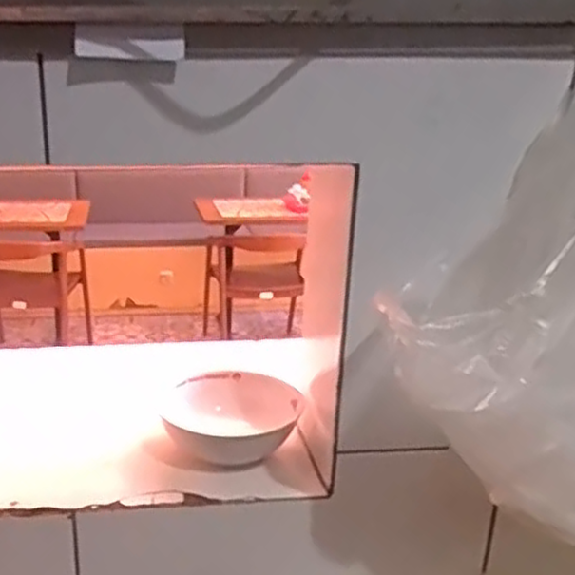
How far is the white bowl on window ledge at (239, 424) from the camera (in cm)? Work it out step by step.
Edges: (159, 413), (302, 413)
Physical span ~ 15.1 cm
Span in the image = 302 - 159 = 143 px
Focal length ~ 720 px
Depth = focal length * physical span / span in the image = 720 * 15.1 / 143 = 76.0 cm
